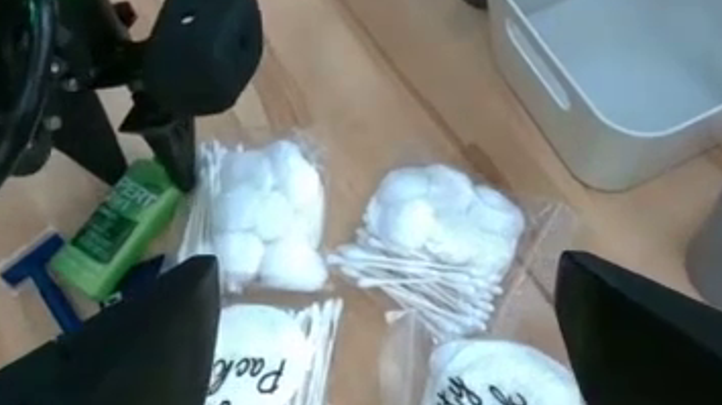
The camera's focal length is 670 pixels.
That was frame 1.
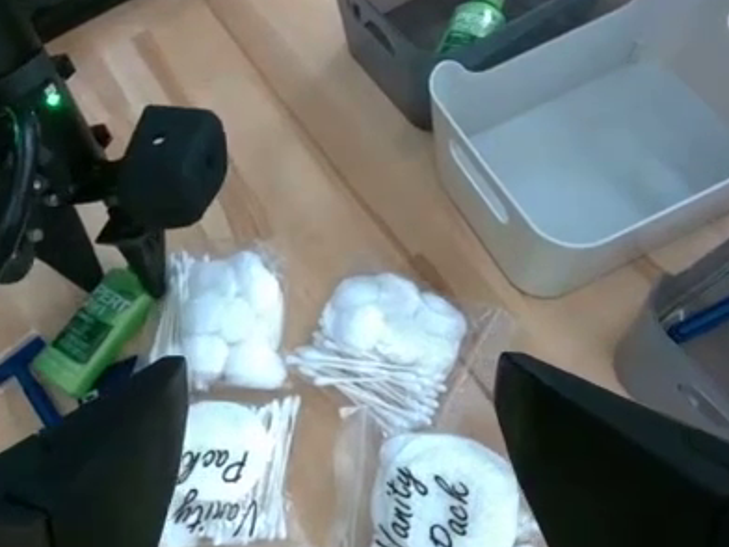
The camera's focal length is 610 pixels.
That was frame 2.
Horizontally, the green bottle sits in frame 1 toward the left.
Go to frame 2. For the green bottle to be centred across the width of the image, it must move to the right.
